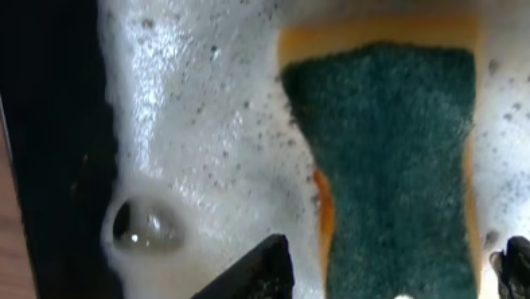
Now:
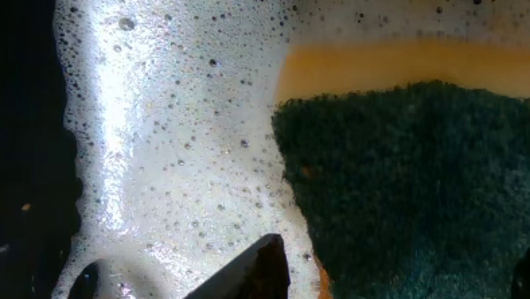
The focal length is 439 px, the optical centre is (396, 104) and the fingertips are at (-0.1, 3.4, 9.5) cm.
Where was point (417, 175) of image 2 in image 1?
[376, 104]
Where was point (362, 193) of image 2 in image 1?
[342, 119]
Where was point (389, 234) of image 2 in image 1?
[363, 146]
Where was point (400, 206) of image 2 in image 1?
[368, 127]
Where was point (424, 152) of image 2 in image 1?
[378, 88]
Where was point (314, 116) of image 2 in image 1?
[306, 71]
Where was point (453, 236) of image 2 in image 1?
[404, 144]
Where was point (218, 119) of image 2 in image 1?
[223, 89]
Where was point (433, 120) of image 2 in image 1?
[381, 66]
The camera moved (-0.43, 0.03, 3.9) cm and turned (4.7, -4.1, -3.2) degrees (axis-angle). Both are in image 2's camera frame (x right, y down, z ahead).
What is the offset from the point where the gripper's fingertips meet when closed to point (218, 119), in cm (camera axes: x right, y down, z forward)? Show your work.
In image 1: (223, 89)
Lens distortion: small
With the camera's turn undone = (223, 89) rotated by (-4.7, 4.1, 3.2) degrees = (258, 116)
Parallax in x = 258 - 218 = 40 px
Pixels from centre = 258 - 396 = -138 px
Depth = (focal length * move right - pixels from centre * move ahead) / parallax = (439 * (-0.43) - (-138) * 3.9) / 40 = (-188.77 - (-538.2)) / 40 = 349.43 / 40 = 8.7 cm
Right of the camera = (x - centre x) * depth / focal length = (218 - 396) * 8.7 / 439 = -3.5 cm
Down from the camera = (y - centre y) * depth / focal length = (119 - 104) * 8.7 / 439 = 0.3 cm
From the fingertips = (right, down, depth) - fingertips = (-3.5, 0.3, 8.7) - (-0.1, 3.4, 9.5) = (-3.4, -3.1, -0.8) cm
Would the fingertips close on that exact spot? no
